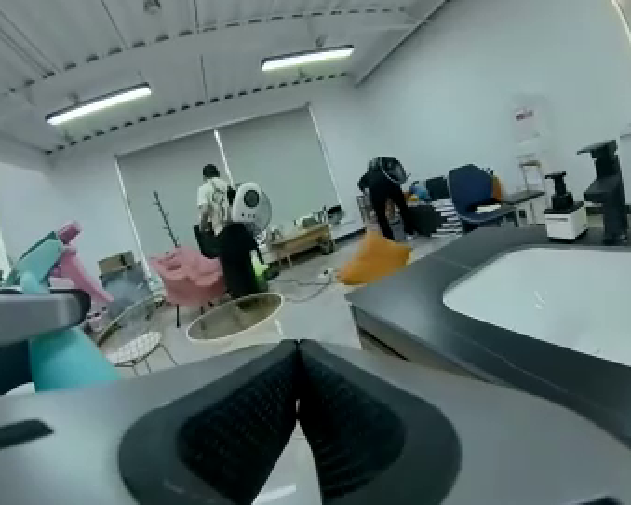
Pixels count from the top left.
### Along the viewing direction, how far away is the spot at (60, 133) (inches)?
approx. 115.4 in

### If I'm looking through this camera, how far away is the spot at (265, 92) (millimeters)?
approx. 4246 mm

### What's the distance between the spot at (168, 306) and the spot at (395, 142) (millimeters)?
approx. 4608 mm

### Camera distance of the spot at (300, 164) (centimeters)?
approx. 468.3 cm

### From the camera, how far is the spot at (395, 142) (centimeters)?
approx. 449.4 cm

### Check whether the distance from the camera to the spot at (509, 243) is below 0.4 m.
nope

